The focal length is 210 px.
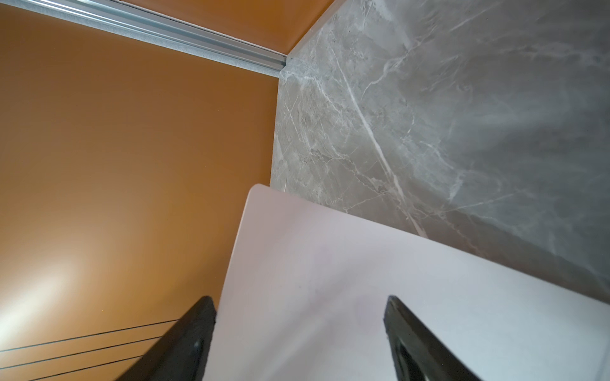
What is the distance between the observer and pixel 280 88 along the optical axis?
499 mm

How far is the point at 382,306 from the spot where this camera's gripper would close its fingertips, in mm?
116

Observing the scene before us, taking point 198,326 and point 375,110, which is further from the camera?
point 375,110

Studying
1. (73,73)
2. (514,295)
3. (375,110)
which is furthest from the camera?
(73,73)

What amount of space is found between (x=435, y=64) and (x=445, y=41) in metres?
0.014

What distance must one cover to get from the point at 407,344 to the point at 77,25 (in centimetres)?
64.8

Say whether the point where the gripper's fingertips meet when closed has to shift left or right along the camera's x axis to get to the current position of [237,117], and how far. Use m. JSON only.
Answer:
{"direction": "left", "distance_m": 0.150}

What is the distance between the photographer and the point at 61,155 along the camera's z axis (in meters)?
0.410

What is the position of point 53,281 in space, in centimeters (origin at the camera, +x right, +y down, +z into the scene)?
(-49.3, 18.0, 42.9)

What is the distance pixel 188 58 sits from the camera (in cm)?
47.4

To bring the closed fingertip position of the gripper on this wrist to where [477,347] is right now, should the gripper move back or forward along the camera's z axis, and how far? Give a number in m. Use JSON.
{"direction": "forward", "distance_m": 0.025}

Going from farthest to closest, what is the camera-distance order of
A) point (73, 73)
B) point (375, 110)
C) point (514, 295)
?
point (73, 73) > point (375, 110) > point (514, 295)

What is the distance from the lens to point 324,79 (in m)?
0.315

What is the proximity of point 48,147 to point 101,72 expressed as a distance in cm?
16.4

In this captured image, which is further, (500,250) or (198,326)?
(500,250)

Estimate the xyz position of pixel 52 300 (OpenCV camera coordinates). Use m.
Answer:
(-0.499, 0.218, 0.432)

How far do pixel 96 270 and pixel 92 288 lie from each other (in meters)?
0.038

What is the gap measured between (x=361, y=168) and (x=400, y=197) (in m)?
0.058

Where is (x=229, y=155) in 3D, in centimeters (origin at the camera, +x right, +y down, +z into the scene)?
(-17.0, -7.0, 52.5)

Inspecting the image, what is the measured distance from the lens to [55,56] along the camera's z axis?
1.284 ft

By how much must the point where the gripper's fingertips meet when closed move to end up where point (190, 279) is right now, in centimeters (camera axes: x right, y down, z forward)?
(-26.7, 16.4, 43.2)

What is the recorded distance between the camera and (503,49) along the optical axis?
0.125 meters

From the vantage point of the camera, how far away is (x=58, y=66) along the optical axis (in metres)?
0.395

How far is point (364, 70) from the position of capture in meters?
0.235

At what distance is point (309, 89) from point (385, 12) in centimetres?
16.2

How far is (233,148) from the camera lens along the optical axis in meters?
0.528

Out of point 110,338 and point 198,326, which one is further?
point 110,338
